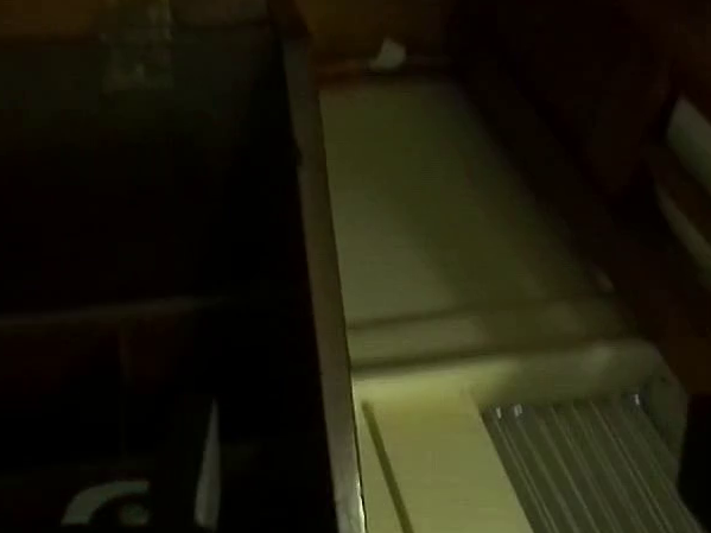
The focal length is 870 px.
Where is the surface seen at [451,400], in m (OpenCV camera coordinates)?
(0.110, 0.156, 1.012)

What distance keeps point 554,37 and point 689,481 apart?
125.8 cm

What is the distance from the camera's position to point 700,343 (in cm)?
98.6

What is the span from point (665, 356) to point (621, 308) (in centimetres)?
11.7

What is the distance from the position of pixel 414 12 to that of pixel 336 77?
17.2 cm

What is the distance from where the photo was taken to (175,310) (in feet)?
2.147

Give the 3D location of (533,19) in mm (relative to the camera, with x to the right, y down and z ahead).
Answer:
(273, -381, 1397)

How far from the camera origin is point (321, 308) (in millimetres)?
521

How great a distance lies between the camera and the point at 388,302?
1.122 metres

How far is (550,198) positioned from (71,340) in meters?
0.829

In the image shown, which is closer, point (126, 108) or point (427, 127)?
point (126, 108)

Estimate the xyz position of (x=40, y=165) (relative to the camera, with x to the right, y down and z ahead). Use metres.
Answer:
(-0.204, -0.065, 0.557)

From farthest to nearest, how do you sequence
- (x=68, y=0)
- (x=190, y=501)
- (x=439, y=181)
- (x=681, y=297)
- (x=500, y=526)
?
(x=439, y=181) > (x=681, y=297) > (x=500, y=526) > (x=68, y=0) > (x=190, y=501)

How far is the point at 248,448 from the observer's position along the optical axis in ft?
1.903

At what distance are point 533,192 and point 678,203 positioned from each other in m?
0.304

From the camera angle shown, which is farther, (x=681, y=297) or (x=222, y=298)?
(x=681, y=297)

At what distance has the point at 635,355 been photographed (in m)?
1.084

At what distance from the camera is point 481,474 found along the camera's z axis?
36.76 inches

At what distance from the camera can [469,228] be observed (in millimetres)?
1264

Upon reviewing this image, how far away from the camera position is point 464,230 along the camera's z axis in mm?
1258

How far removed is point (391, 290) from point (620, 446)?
33.7 cm

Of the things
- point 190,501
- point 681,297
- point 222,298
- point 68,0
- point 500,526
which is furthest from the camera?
point 681,297

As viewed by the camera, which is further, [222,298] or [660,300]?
[660,300]
